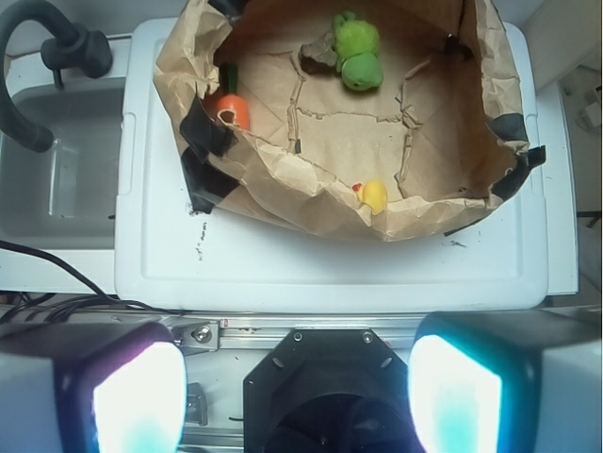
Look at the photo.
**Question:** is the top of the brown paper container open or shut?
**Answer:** open

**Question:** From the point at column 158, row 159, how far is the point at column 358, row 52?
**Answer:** 21.0 centimetres

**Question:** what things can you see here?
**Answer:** a grey sink with a dark tap, a white board or lid, a brown paper bag with black tape, some green, orange and yellow items in it, black cables and part of the gripper.

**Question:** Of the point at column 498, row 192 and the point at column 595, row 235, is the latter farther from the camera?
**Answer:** yes

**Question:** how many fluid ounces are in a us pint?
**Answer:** there are 16 us fluid ounces in a us pint.

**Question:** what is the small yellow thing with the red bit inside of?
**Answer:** a brown paper bag

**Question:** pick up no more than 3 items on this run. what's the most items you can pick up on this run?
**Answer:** 3 items

